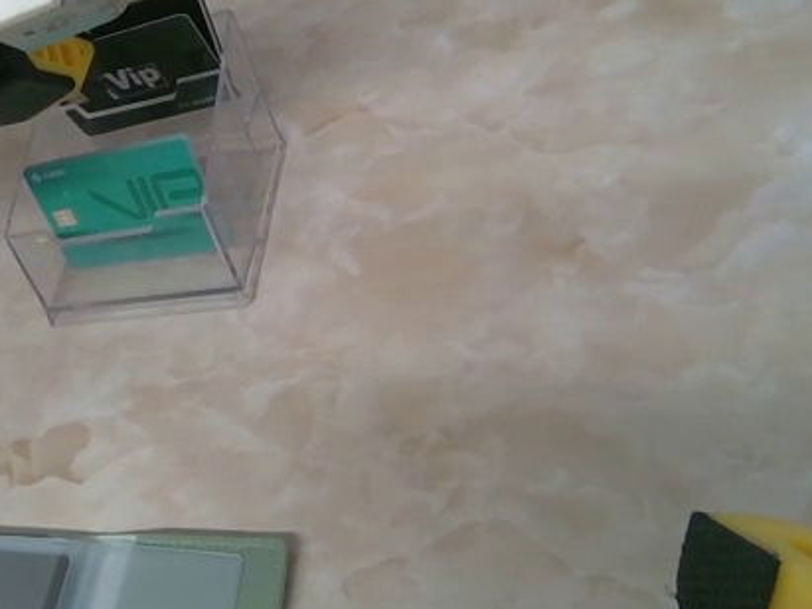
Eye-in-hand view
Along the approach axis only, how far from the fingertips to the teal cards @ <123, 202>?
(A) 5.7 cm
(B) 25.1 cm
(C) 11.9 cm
(B) 25.1 cm
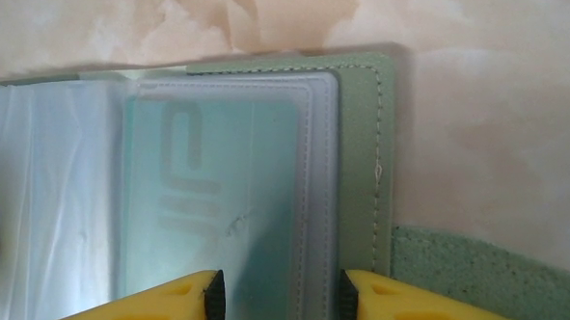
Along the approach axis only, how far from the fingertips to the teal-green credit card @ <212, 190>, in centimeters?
1.9 cm.
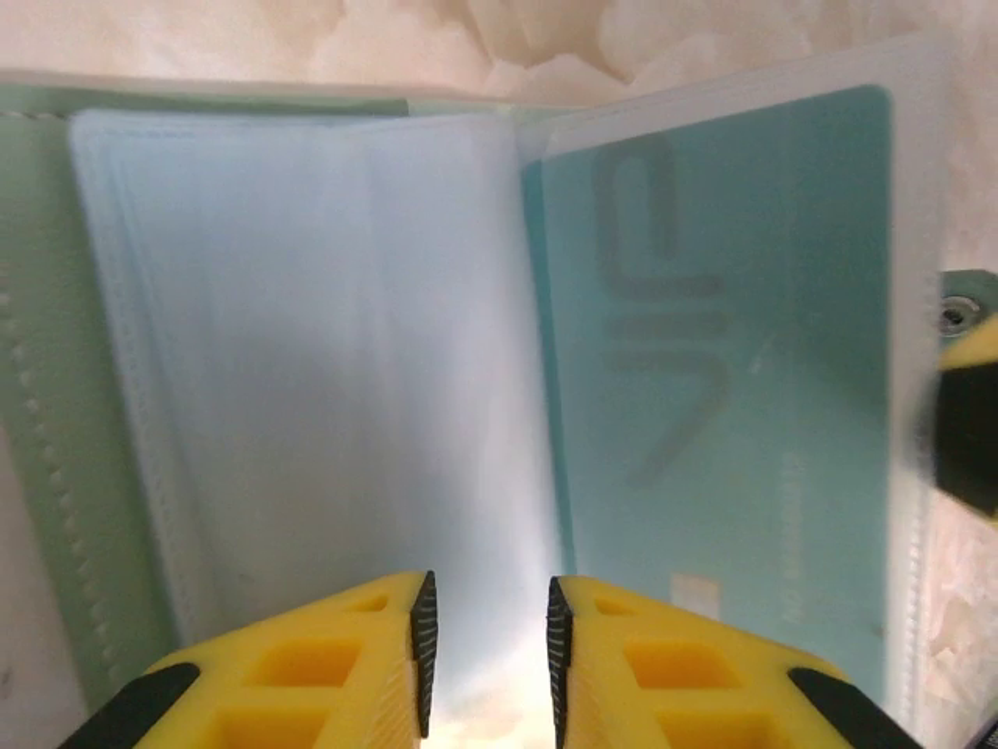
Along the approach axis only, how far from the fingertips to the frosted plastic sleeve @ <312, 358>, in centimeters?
0.8 cm.
